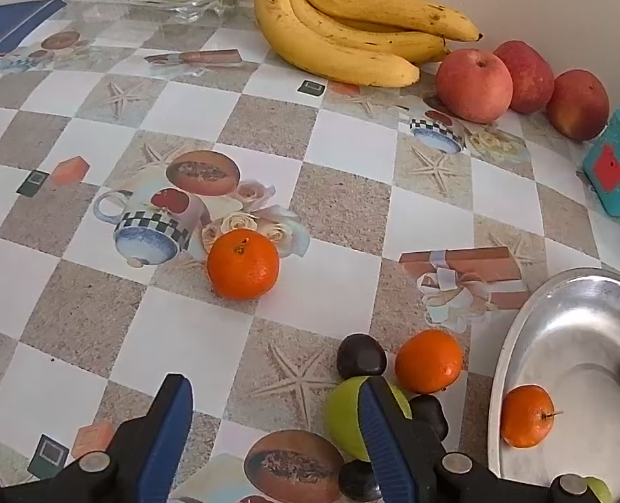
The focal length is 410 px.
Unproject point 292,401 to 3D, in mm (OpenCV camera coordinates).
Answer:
(-9, 79, 207)

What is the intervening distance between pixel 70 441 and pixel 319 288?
0.552 ft

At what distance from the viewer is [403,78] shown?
0.338 metres

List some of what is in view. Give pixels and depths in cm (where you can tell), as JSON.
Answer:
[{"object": "green fruit", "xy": [347, 413]}, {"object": "bowl", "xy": [591, 339], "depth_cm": 25.0}, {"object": "orange", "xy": [429, 359], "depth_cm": 19.8}]

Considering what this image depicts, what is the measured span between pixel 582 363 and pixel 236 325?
0.244m

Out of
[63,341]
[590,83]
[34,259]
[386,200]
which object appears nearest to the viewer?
[63,341]

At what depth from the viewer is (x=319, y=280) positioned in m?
0.247

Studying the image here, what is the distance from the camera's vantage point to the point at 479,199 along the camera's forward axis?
301 mm

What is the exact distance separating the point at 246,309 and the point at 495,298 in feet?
0.541

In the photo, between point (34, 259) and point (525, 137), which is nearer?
point (34, 259)

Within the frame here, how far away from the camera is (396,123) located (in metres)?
0.329

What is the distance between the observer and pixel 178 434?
0.095 metres

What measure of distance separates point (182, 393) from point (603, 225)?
0.388 meters

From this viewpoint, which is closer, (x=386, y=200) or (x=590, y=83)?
(x=386, y=200)

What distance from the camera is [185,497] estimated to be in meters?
0.171

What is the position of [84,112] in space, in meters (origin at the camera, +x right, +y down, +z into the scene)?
(-0.188, -0.122, 0.297)

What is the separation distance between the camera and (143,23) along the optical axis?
0.394 metres

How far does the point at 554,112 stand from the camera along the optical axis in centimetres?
37.4
